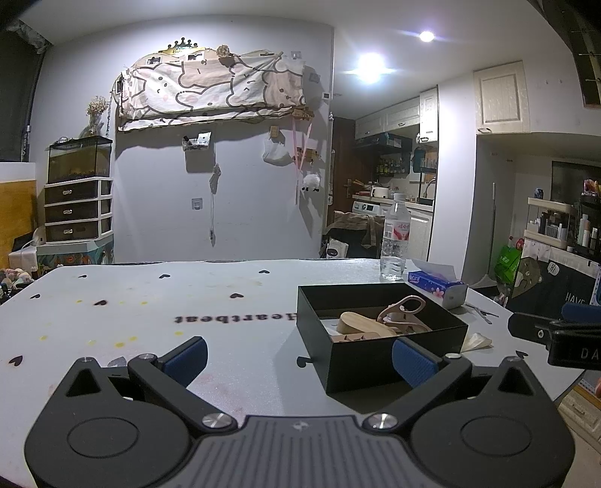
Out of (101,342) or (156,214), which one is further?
(156,214)

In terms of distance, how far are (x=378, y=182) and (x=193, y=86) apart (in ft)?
9.777

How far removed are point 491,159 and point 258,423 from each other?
7.205ft

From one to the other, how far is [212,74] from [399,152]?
263.6cm

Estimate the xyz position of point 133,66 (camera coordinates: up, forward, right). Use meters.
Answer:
(1.078, 0.958, -0.862)

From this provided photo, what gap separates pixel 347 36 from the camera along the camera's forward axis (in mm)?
1269

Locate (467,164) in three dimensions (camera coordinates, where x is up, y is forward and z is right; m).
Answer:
(0.768, 1.603, 1.171)

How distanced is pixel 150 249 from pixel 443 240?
1.977 meters

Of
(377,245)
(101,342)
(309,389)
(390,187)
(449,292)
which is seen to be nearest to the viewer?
(309,389)

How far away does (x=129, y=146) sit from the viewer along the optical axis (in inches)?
43.86

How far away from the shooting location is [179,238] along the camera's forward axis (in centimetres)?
132.7

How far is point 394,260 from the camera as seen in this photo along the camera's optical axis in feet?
2.299

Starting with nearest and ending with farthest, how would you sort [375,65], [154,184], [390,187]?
[154,184]
[375,65]
[390,187]

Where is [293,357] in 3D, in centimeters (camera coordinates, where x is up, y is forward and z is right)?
(-11.2, 36.6, -1.0)

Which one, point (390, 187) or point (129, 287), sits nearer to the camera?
point (129, 287)

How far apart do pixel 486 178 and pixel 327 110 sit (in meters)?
1.211

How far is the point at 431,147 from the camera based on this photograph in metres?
2.272

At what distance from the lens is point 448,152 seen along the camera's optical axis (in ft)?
5.852

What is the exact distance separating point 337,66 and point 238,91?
1119 mm

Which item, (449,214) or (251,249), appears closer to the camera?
(251,249)

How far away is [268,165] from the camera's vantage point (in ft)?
4.357

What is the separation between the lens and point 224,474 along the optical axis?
0.042 metres

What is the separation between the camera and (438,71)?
58.37 inches
